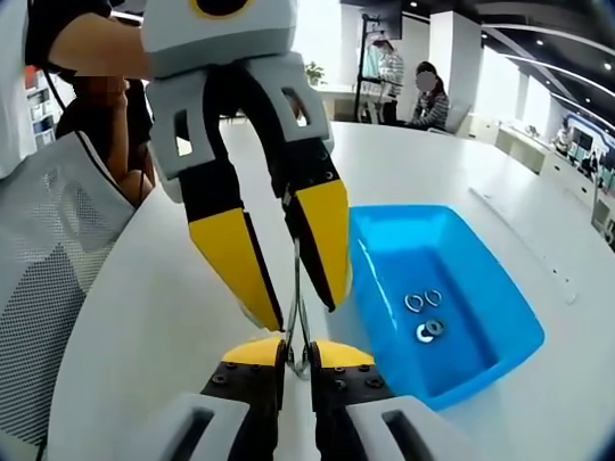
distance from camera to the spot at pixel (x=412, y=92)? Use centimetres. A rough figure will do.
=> It's about 316 centimetres away.
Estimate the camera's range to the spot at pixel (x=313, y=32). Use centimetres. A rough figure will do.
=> That's 284 centimetres.
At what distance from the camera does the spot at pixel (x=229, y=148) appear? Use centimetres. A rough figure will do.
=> Estimated at 49 centimetres.
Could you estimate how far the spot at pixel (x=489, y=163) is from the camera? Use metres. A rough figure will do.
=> Around 0.56 metres.
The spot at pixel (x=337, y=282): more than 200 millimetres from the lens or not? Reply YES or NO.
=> NO.
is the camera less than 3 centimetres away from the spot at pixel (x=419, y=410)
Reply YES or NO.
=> NO.
